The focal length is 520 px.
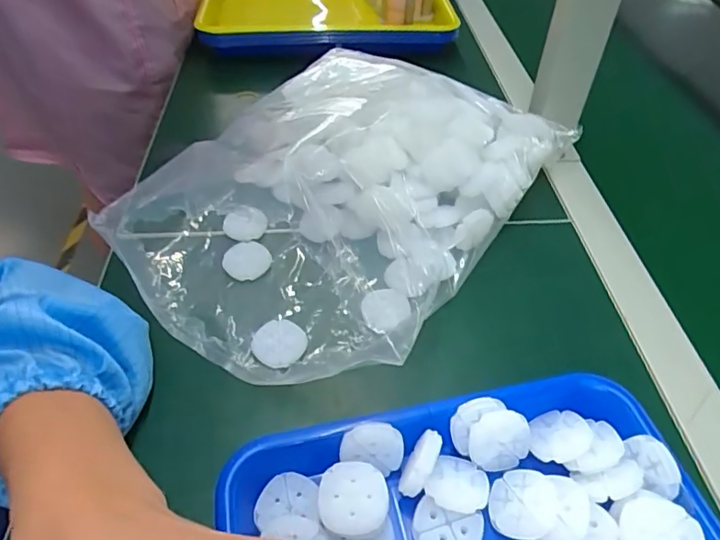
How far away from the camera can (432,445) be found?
284 millimetres

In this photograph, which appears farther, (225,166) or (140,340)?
(225,166)

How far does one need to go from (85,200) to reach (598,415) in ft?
3.05

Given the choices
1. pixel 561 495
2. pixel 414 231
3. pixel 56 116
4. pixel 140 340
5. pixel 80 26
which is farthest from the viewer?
pixel 56 116

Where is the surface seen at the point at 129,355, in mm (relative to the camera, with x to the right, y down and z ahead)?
(-142, 53, 322)

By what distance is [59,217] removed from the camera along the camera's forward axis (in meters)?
0.97

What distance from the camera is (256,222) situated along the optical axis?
45.7 centimetres

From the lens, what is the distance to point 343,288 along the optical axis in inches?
16.10

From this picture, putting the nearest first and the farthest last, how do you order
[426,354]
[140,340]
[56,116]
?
[140,340]
[426,354]
[56,116]

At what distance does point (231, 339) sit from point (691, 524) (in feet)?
0.94

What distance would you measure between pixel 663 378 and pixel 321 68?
52.0cm

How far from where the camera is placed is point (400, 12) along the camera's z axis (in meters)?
0.74

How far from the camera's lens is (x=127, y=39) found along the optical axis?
625 millimetres

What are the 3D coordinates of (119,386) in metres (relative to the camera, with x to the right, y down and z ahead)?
(-0.141, 0.068, 0.305)

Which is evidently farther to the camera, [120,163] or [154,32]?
[120,163]

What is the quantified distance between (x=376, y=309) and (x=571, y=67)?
0.33 metres

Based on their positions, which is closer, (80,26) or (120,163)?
(80,26)

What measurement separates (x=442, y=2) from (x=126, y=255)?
688 millimetres

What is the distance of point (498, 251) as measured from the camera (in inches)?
16.55

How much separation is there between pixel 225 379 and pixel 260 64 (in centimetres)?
51.4

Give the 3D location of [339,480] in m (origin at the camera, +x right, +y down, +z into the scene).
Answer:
(-0.011, 0.111, 0.276)

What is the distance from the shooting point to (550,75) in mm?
523

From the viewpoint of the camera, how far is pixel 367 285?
1.339 ft
